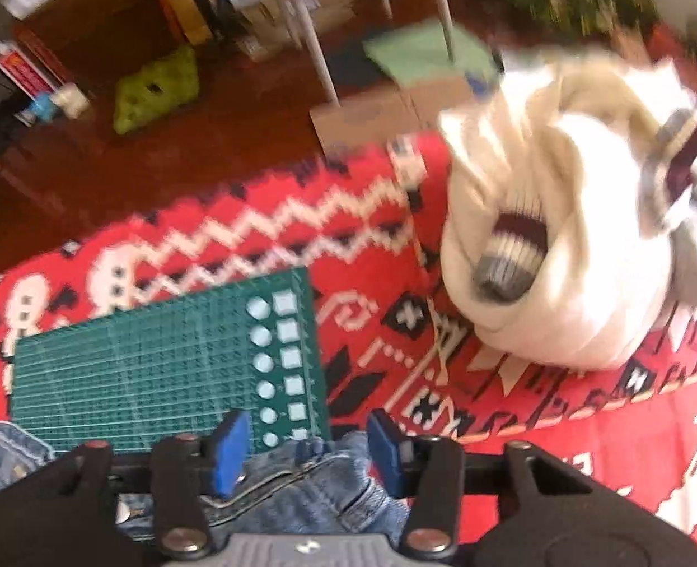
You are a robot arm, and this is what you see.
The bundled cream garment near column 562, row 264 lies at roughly 168 mm from the camera.
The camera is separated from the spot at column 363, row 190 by 301 mm.
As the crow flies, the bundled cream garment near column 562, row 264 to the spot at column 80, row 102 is 1771 mm.
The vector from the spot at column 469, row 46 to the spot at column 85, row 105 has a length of 1417 mm.
